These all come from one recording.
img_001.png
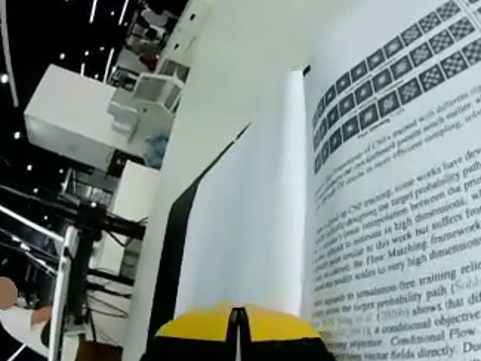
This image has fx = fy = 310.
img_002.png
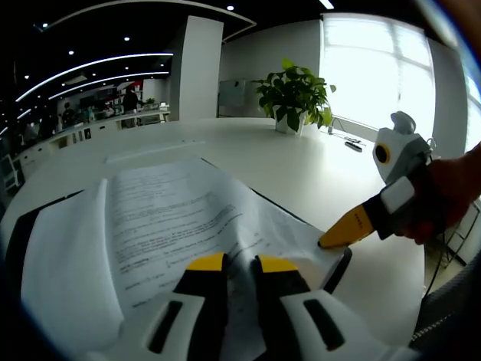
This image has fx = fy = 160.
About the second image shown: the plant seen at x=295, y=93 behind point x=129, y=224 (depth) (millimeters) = 444
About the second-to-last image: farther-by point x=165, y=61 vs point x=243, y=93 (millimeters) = 2655
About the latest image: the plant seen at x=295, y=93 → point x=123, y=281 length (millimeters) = 734
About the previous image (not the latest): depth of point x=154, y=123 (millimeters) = 3569
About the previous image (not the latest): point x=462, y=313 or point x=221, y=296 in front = point x=462, y=313
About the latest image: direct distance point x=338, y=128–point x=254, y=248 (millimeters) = 2297
